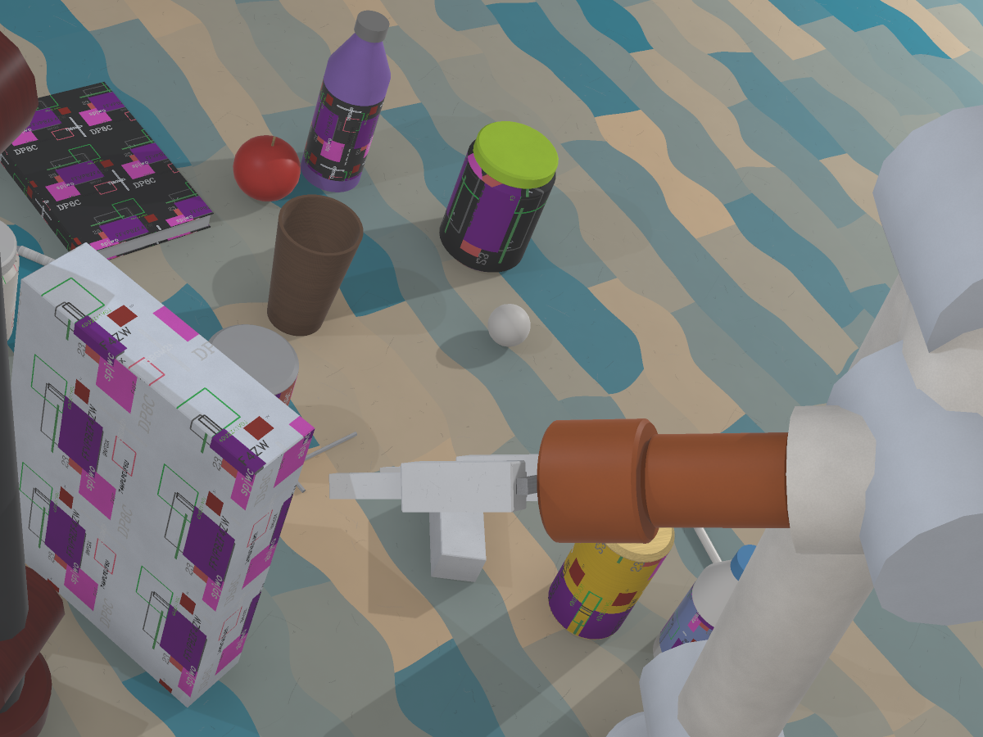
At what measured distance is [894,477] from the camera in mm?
692

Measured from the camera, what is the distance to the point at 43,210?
4.495ft

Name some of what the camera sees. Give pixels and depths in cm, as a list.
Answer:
- bottle (348, 107): 143.2 cm
- can (604, 583): 118.8 cm

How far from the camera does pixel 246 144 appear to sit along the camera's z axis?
1443mm

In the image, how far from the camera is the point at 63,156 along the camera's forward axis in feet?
4.619

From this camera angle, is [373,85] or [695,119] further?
[695,119]

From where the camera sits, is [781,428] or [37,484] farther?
[781,428]

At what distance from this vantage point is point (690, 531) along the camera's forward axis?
53.37 inches

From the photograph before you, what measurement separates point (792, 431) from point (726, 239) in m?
0.933

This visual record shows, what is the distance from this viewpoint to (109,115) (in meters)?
1.461

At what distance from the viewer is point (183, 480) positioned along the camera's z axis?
95.6cm

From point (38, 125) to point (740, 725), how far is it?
33.48 inches

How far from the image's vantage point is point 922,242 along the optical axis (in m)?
0.710

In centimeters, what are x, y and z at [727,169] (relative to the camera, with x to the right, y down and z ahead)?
(26.4, -22.3, 172.2)

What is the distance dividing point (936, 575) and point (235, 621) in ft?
1.759

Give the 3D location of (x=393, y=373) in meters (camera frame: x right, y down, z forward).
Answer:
(-0.087, 0.004, 1.376)

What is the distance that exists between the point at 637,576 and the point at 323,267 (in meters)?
0.371
